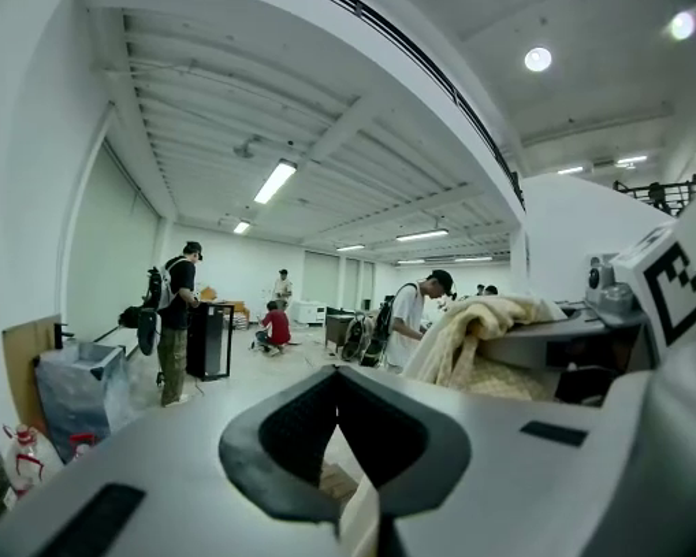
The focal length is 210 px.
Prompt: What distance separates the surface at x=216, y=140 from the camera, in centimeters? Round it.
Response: It's roughly 183 centimeters from the lens.

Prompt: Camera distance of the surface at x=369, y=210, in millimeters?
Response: About 3957 millimeters from the camera.

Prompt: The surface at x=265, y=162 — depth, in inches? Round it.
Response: About 93 inches.

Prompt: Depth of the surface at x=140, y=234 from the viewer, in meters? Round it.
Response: It's roughly 2.71 meters from the lens.

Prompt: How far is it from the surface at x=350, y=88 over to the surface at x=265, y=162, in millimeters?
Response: Roughly 1582 millimeters.

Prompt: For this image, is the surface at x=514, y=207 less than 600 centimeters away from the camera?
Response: Yes

